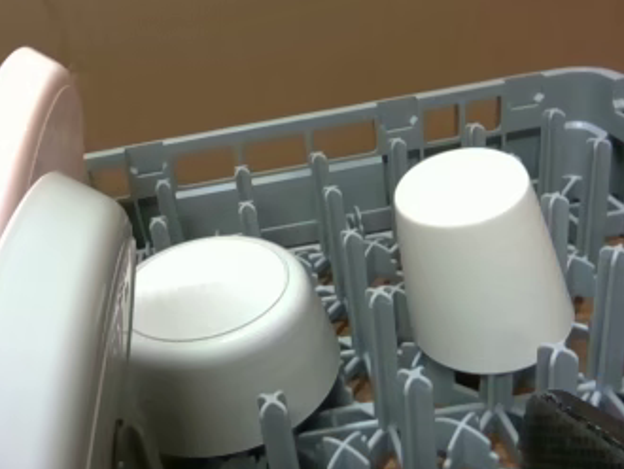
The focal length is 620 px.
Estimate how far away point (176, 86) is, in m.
0.595
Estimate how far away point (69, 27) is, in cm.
57.0
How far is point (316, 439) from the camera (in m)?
0.277
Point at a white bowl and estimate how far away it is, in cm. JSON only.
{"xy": [235, 341], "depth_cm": 25.2}
